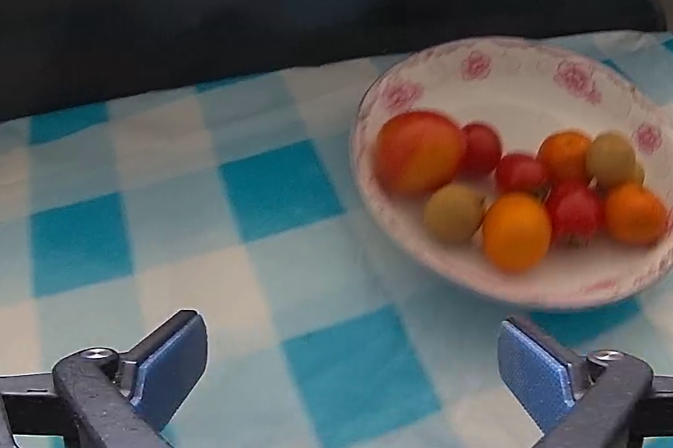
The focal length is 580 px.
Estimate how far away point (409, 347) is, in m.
0.248
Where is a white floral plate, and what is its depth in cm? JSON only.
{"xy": [528, 88], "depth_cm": 33.5}
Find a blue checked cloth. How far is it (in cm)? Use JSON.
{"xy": [27, 242], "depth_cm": 27.1}
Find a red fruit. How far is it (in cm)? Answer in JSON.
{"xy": [575, 210], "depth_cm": 25.6}
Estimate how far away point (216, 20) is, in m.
0.318
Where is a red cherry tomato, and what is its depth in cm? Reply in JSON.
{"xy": [484, 147], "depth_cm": 28.4}
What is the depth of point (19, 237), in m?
0.272
